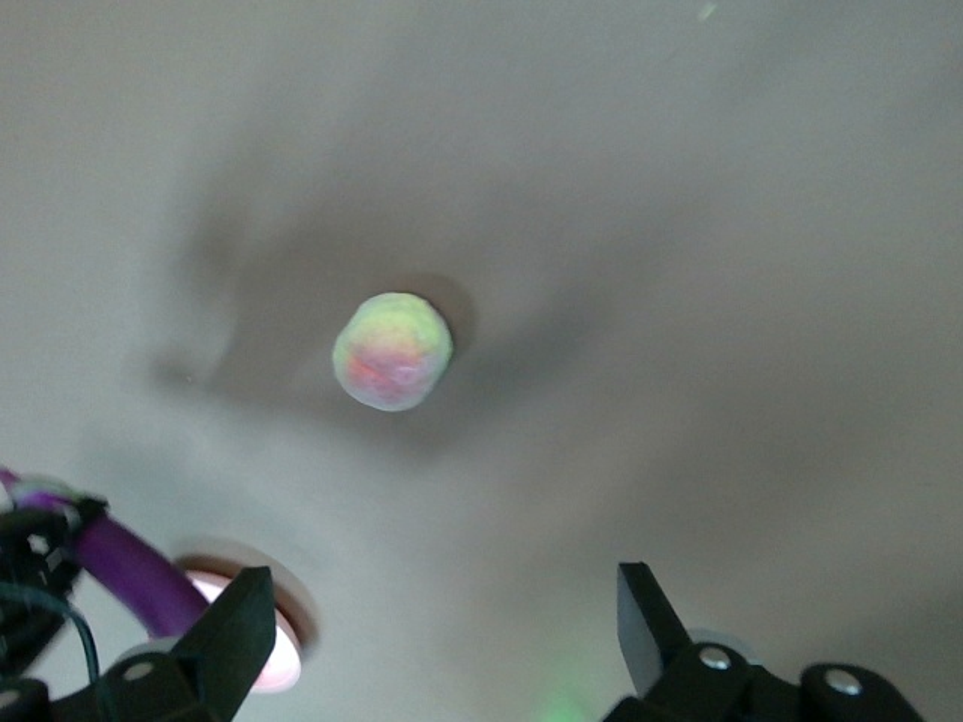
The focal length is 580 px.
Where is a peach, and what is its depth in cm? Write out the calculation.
Location: (393, 349)
Opposite edges: (357, 401), (428, 304)
Size in the image = sqrt((428 - 357)**2 + (401 - 304)**2) = 120 px
Actual size ~ 7.9 cm
Distance from the camera = focal length * actual size / size in the image = 580 * 7.9 / 120 = 38.2 cm
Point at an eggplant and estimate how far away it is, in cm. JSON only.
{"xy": [130, 570], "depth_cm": 39.6}
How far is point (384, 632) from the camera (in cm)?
60.5
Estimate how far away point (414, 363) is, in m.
0.367
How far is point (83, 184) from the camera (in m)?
0.412
